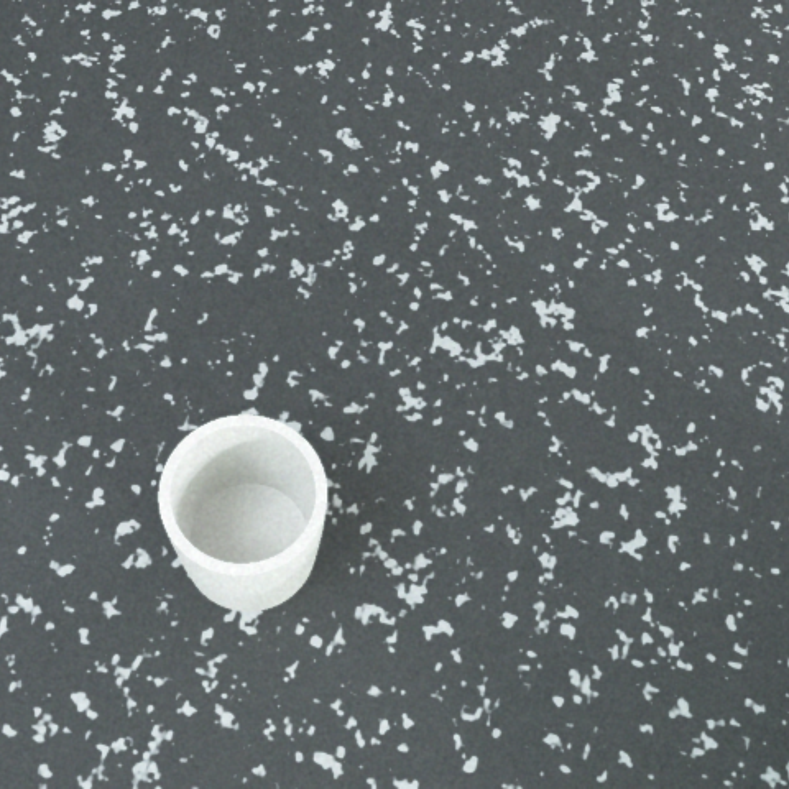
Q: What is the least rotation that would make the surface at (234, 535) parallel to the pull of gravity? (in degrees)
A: 90°
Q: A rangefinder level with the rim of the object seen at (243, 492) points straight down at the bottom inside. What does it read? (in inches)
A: 1.5in
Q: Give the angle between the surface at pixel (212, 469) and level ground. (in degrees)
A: 88°
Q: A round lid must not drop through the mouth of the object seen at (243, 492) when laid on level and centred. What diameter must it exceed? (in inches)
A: 1.3in
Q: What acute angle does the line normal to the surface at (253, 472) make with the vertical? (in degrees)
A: 87°
